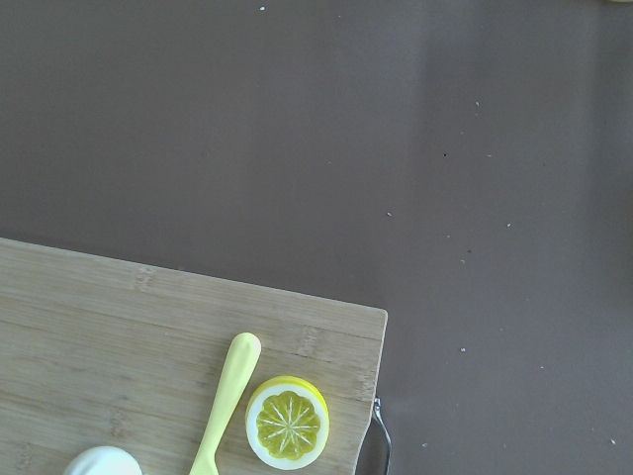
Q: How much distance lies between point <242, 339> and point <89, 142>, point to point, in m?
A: roughly 0.208 m
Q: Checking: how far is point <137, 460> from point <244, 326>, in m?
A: roughly 0.137 m
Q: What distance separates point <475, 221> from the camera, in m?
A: roughly 0.334 m
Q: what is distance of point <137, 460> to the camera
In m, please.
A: roughly 0.353 m
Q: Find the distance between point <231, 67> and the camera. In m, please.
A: roughly 0.363 m
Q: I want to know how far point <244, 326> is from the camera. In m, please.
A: roughly 0.342 m
